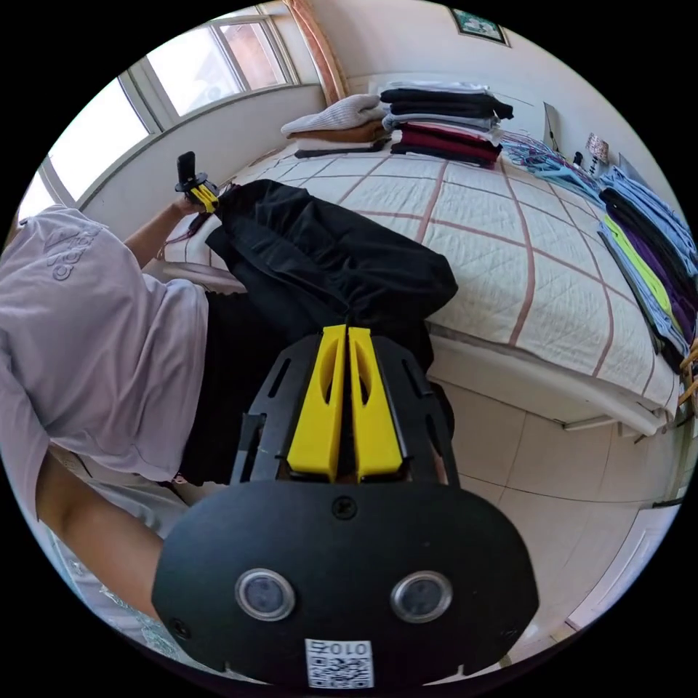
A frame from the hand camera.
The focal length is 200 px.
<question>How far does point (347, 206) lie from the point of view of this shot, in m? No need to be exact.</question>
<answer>0.36 m.</answer>
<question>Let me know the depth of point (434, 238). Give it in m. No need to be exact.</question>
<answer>0.29 m.</answer>
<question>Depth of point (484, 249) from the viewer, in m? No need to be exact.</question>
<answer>0.26 m.</answer>
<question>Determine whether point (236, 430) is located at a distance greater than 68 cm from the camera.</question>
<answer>No.</answer>
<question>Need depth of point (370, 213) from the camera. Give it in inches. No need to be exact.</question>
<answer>13 in.</answer>
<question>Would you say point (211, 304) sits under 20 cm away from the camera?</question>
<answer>No.</answer>
